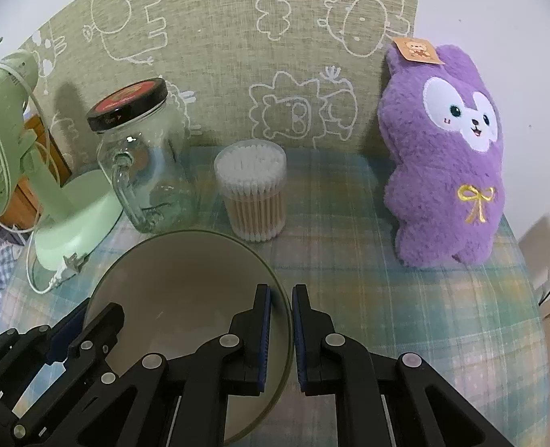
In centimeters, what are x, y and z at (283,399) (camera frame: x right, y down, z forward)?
(0.6, 12.1, 13.9)

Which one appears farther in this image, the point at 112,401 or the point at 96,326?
the point at 96,326

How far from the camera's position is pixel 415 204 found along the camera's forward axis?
0.582ft

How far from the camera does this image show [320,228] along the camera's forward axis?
23.3 centimetres

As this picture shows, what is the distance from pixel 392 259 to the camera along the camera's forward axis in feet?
0.68

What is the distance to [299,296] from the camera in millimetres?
105

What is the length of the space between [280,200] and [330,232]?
0.200ft

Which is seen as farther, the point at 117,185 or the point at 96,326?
the point at 117,185

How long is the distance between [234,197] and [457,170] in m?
0.18

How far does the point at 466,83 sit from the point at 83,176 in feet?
1.59

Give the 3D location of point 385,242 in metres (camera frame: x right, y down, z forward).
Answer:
(0.104, 0.017, 0.219)

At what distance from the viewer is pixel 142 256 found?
141 millimetres

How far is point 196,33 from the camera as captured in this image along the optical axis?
0.20m

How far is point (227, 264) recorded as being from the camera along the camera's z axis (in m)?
0.14

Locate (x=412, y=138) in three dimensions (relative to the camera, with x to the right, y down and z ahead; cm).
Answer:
(11.0, -7.0, 17.0)

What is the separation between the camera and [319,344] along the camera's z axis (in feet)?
0.25

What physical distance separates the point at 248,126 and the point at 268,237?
0.487 feet

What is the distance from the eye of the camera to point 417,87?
155 mm

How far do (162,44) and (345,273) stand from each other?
1.008ft

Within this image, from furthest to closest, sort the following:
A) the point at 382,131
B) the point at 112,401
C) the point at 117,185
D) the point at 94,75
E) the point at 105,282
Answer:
1. the point at 94,75
2. the point at 382,131
3. the point at 117,185
4. the point at 105,282
5. the point at 112,401

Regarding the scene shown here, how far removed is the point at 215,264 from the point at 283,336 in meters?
0.06

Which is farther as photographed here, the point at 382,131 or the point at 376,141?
the point at 376,141

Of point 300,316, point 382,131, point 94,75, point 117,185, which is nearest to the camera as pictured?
point 300,316
